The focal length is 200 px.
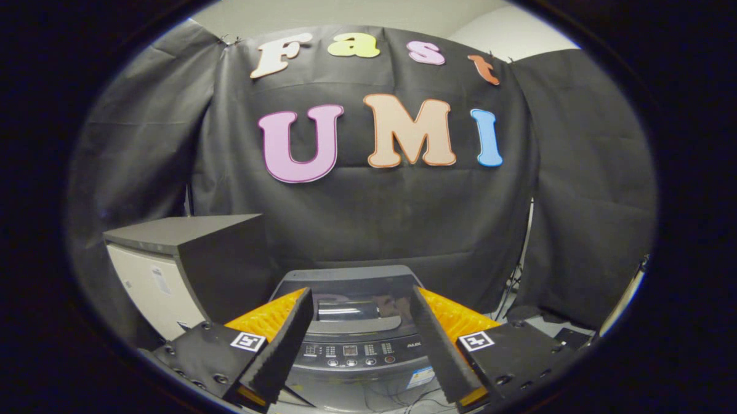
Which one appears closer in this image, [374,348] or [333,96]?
[374,348]

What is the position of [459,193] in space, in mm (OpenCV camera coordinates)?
(335, -59, 694)

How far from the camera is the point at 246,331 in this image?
2.67 inches

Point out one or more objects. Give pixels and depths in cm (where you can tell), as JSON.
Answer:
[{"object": "pale pole", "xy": [622, 302]}, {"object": "grey-topped cabinet", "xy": [178, 259]}, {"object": "grey top-loading washing machine", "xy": [351, 352], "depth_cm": 25.2}, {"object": "lid", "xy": [348, 310], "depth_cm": 38.7}]

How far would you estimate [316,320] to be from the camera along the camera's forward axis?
0.342 m

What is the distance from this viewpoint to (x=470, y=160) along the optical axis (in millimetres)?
682

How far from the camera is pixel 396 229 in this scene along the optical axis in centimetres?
68.8

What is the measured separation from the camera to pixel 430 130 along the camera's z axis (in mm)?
633

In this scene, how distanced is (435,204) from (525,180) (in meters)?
0.519

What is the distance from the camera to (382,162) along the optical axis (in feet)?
2.080

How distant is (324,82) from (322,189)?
0.462 m

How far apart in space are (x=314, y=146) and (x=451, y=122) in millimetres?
504

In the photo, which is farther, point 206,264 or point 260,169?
point 260,169

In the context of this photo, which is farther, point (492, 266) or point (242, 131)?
point (492, 266)

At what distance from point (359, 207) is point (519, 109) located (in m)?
0.948

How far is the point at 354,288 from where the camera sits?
46.4cm

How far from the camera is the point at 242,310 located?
282mm

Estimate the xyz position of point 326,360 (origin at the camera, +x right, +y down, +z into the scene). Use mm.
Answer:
(-69, 285, 229)
